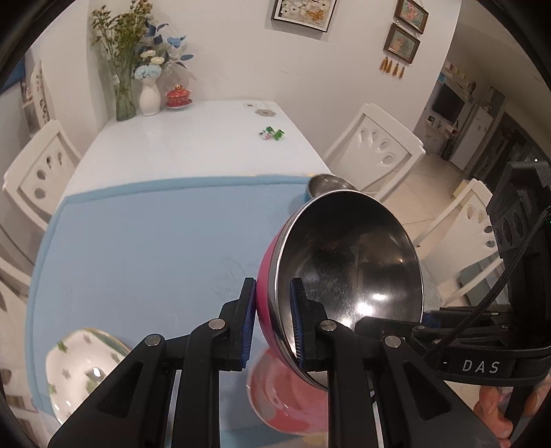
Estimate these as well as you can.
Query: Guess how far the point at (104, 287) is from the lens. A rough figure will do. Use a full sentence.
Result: The z-distance from the camera to the point at (104, 287) is 25 cm.
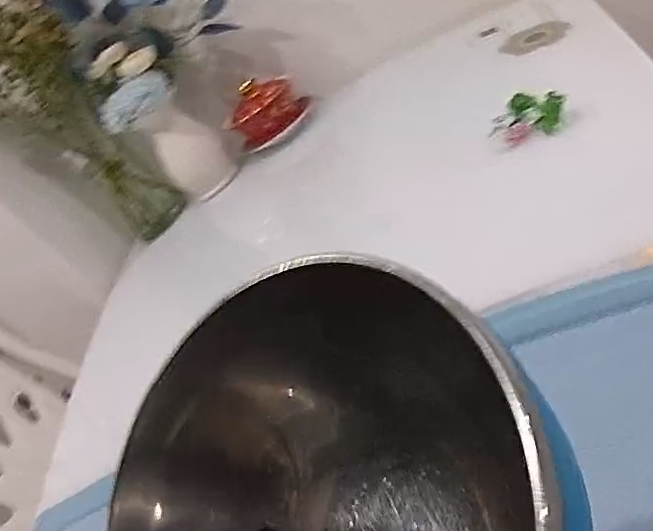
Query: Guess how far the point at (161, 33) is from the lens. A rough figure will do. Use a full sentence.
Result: The z-distance from the camera to the point at (161, 33) is 78 cm.
